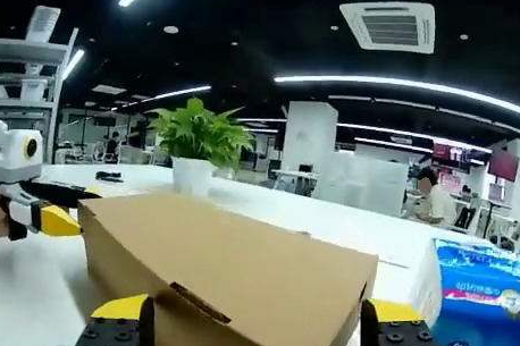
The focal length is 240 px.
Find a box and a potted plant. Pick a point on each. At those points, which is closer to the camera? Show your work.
Box: at (257, 313), depth ~ 9.8 cm
Potted plant: at (201, 138), depth ~ 76.0 cm
Depths: 9.8 < 76.0
Closer to the camera: box
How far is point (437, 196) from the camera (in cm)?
201.9
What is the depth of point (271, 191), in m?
1.23
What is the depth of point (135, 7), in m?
1.98
